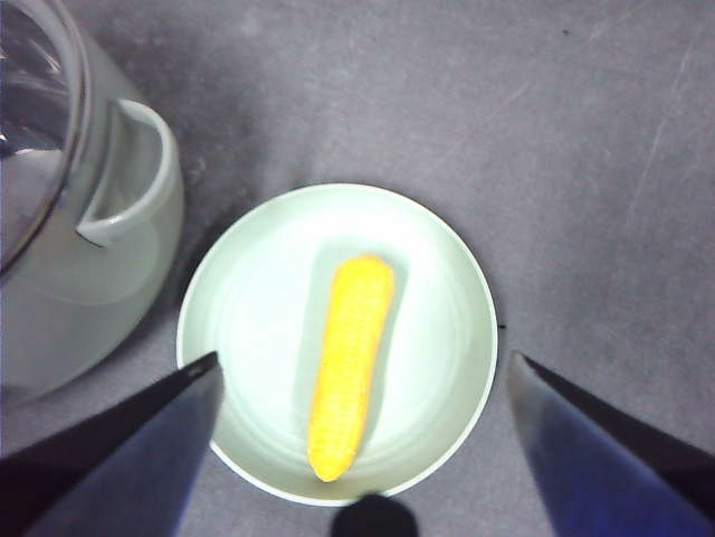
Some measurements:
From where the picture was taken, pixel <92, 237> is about 24.8 cm away.
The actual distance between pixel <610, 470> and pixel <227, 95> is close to 39.3 cm.
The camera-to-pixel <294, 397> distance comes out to 33.0 cm.
